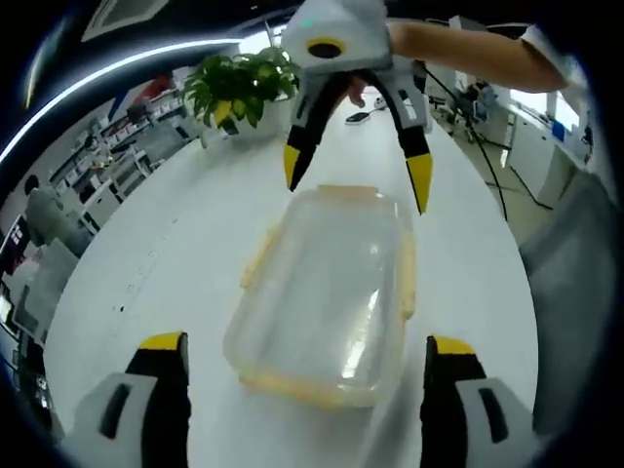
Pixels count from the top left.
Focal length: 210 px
The nearer to the camera, of the container at column 327, row 292 and pixel column 352, row 152, is the container at column 327, row 292.
In camera coordinates, pixel column 202, row 121 has a depth of 59.6 centimeters.
The photo places pixel column 296, row 298 at a depth of 20.6 centimeters.
The distance from the camera to pixel column 194, row 263 is 26.8 centimeters.
Between pixel column 454, row 348 and pixel column 210, row 115, the greater distance from the camera belongs to pixel column 210, row 115.
The depth of pixel column 219, row 336 is 18.8 centimeters.
